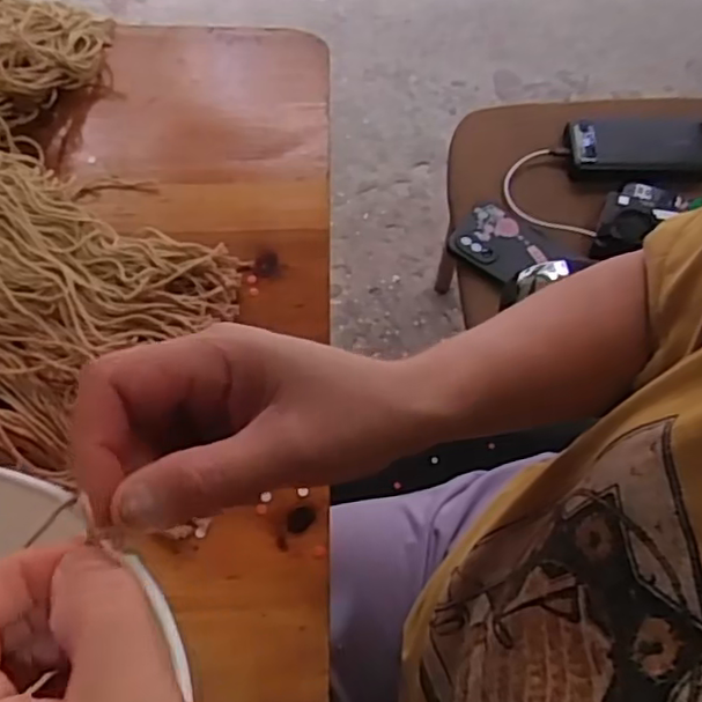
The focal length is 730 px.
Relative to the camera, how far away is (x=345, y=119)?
1.33 metres

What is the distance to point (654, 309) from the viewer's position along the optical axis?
14.39 inches

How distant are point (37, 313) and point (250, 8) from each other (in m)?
1.28

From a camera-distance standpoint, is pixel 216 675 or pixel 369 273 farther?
pixel 369 273

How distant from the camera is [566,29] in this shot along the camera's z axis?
1.46 m

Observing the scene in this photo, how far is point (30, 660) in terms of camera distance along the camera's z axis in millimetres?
214

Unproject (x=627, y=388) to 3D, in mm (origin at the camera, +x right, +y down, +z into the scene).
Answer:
(141, 19, 370)

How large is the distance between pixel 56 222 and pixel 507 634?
30.4 cm

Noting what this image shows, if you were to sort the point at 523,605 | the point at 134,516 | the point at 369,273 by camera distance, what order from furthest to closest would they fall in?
the point at 369,273, the point at 523,605, the point at 134,516

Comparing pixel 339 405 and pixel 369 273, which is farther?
pixel 369 273

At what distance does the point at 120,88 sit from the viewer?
1.591 feet

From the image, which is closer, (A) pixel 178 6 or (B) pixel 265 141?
(B) pixel 265 141

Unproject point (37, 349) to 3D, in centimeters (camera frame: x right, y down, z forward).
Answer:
(-15.6, -0.1, 36.4)

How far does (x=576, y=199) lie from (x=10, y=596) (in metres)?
0.72

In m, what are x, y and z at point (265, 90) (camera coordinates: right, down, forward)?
(-0.056, -0.171, 0.481)

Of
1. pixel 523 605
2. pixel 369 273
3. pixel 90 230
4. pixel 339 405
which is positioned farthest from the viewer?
pixel 369 273

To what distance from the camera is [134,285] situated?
37.8 cm

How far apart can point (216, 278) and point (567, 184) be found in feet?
1.74

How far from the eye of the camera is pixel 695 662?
0.24 meters

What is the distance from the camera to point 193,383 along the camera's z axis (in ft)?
0.76

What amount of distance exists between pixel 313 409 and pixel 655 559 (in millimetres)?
140

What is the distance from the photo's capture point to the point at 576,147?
0.81 meters

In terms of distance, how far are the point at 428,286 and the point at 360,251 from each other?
0.13 metres
